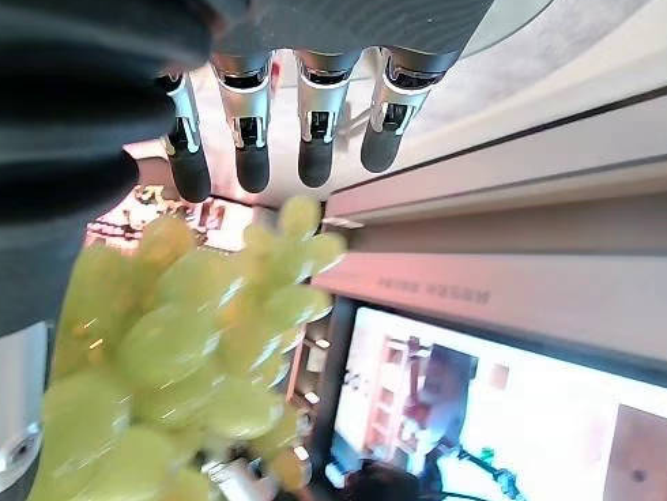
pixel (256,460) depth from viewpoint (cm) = 20.8
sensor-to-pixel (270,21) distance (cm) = 7.6
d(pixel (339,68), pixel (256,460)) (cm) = 18.1
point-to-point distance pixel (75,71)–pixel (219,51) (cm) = 4.2
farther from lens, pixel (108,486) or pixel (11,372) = pixel (108,486)
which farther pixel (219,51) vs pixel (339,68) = pixel (339,68)
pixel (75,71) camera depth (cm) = 4.9
